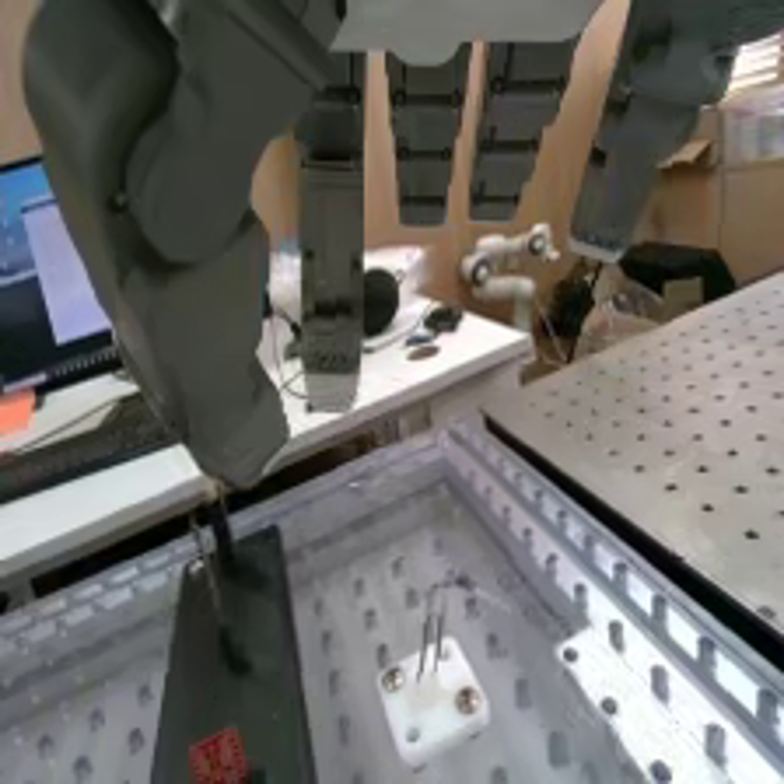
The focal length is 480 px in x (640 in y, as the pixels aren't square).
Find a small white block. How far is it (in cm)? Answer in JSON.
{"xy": [425, 719], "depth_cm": 19.7}
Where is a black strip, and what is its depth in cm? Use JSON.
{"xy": [729, 610], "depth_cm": 22.0}
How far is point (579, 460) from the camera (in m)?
0.339
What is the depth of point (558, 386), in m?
0.443
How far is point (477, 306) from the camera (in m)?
2.862
